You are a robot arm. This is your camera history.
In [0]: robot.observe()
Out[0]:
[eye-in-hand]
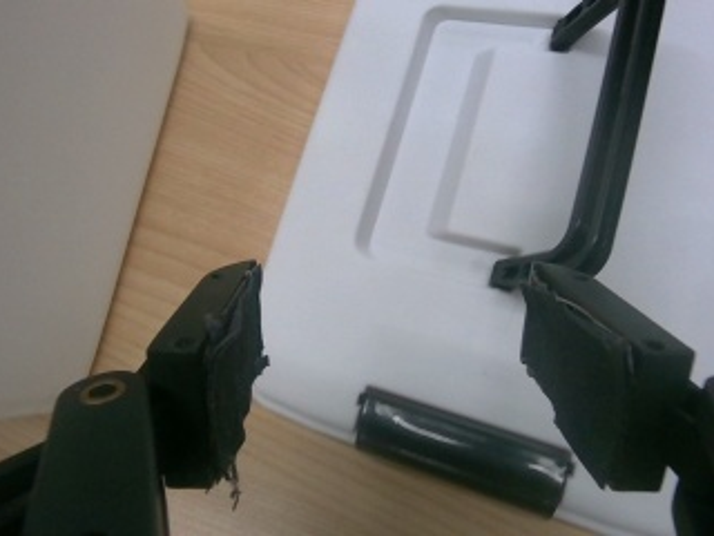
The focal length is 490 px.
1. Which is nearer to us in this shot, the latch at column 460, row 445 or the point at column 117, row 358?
The latch at column 460, row 445
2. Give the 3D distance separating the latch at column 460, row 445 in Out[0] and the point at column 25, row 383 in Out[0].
16.8 cm
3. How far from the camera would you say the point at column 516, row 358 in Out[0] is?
16.0 cm
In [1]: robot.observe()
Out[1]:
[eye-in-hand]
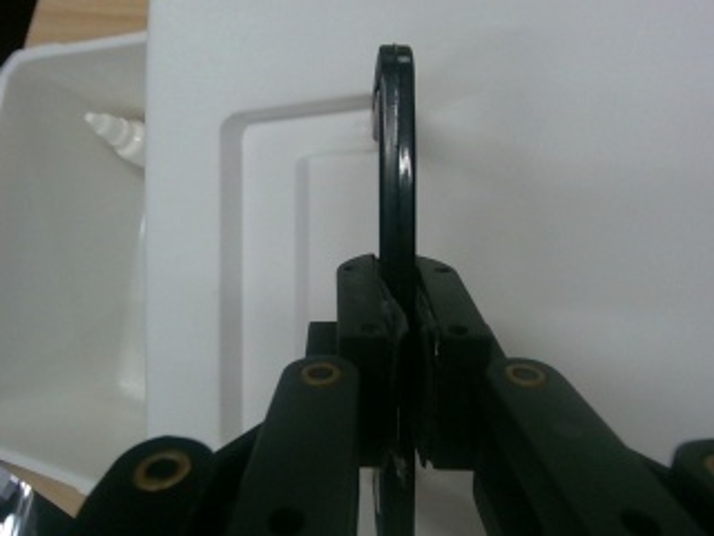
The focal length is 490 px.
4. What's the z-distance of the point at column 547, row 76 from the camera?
16.3 cm
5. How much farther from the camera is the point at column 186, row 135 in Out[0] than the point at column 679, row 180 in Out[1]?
9.6 cm
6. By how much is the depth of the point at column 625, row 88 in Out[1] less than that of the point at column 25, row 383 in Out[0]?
3.3 cm
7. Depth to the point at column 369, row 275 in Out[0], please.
17.8 cm
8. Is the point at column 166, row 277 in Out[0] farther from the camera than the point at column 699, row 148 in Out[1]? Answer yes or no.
Yes
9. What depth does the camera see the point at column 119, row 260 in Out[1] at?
40.3 cm
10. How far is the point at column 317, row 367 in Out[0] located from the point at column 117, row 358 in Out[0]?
11.3 cm
